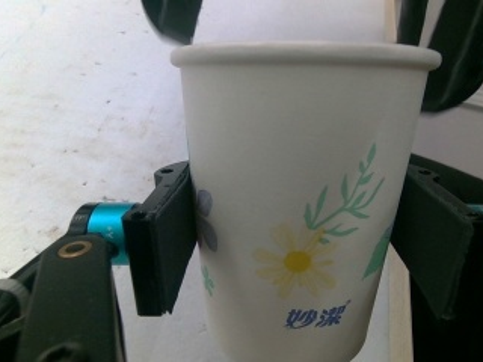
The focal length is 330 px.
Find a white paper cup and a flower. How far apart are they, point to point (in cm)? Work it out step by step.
White paper cup: pixel (301, 109), depth ≈ 6.4 cm
Flower: pixel (292, 267), depth ≈ 7.8 cm
Gap across the image ≈ 3.5 cm
Depth gap = 7.8 − 6.4 = 1.4 cm
Distance = √(gap across the image² + depth gap²) = √(3.5² + 1.4²) = 3.8 cm
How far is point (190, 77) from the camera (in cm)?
7.3
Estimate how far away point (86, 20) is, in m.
0.286
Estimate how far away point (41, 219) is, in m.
0.182
